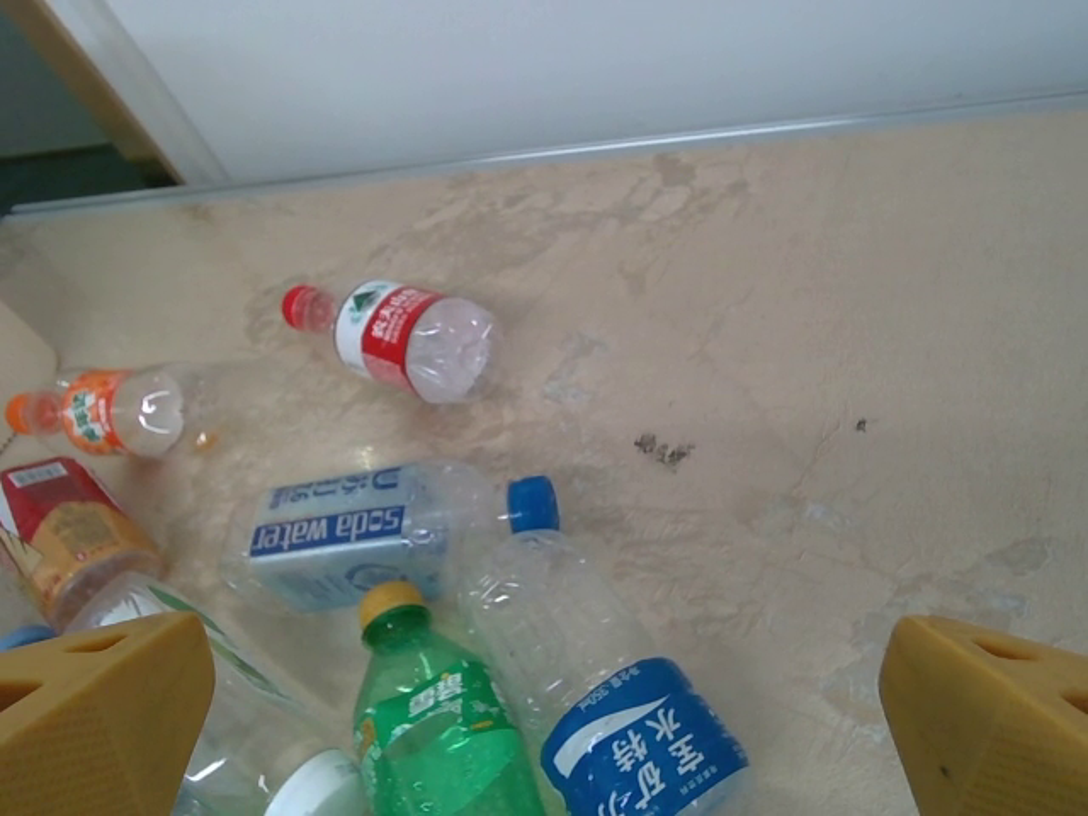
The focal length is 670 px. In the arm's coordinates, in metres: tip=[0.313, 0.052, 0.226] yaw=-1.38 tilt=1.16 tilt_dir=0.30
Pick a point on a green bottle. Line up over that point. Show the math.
Green bottle: at (439, 748)
Where the gripper would land: (656, 806)
Offset right in the image: about -0.077 m
Offset up in the image: about 0.021 m
Image right, in the arm's axes = (cos(yaw), sin(yaw)) = (cos(-1.38), sin(-1.38)) = (0.190, -0.982)
Image up, in the arm's axes = (-sin(yaw), cos(yaw)) = (0.982, 0.190)
Move = offset right * image right + offset up * image up = -0.077 * (0.190, -0.982) + 0.021 * (0.982, 0.190) = (0.006, 0.080) m
Target = tip + move = (0.313, 0.052) + (0.006, 0.080) = (0.319, 0.132) m
Distance to move = sqrt(0.006^2 + 0.080^2) = 0.080 m
Lined up already (within 0.02 m)? 0.080 >= 0.02, so no
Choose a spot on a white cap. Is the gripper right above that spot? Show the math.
White cap: at (327, 786)
Where the gripper would land: (656, 806)
Offset right in the image: about -0.124 m
Offset up in the image: about 0.011 m
Image right, in the arm's axes = (cos(yaw), sin(yaw)) = (cos(-1.38), sin(-1.38)) = (0.190, -0.982)
Image up, in the arm's axes = (-sin(yaw), cos(yaw)) = (0.982, 0.190)
Move = offset right * image right + offset up * image up = -0.124 * (0.190, -0.982) + 0.011 * (0.982, 0.190) = (-0.013, 0.124) m
Target = tip + move = (0.313, 0.052) + (-0.013, 0.124) = (0.300, 0.176) m
Distance to move = sqrt((-0.013)^2 + 0.124^2) = 0.125 m
Lined up (within 0.02 m)? 0.125 >= 0.02, so no
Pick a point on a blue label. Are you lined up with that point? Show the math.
Blue label: at (379, 522)
Where the gripper would land: (656, 806)
Offset right in the image: about -0.115 m
Offset up in the image: about 0.115 m
Image right, in the arm's axes = (cos(yaw), sin(yaw)) = (cos(-1.38), sin(-1.38)) = (0.190, -0.982)
Image up, in the arm's axes = (-sin(yaw), cos(yaw)) = (0.982, 0.190)
Move = offset right * image right + offset up * image up = -0.115 * (0.190, -0.982) + 0.115 * (0.982, 0.190) = (0.091, 0.135) m
Target = tip + move = (0.313, 0.052) + (0.091, 0.135) = (0.404, 0.187) m
Distance to move = sqrt(0.091^2 + 0.135^2) = 0.163 m
Lined up (within 0.02 m)? 0.163 >= 0.02, so no
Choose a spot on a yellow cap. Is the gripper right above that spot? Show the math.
Yellow cap: at (398, 594)
Where the gripper would land: (656, 806)
Offset right in the image: about -0.112 m
Offset up in the image: about 0.091 m
Image right, in the arm's axes = (cos(yaw), sin(yaw)) = (cos(-1.38), sin(-1.38)) = (0.190, -0.982)
Image up, in the arm's axes = (-sin(yaw), cos(yaw)) = (0.982, 0.190)
Move = offset right * image right + offset up * image up = -0.112 * (0.190, -0.982) + 0.091 * (0.982, 0.190) = (0.068, 0.127) m
Target = tip + move = (0.313, 0.052) + (0.068, 0.127) = (0.381, 0.179) m
Distance to move = sqrt(0.068^2 + 0.127^2) = 0.144 m
Lined up (within 0.02 m)? 0.144 >= 0.02, so no
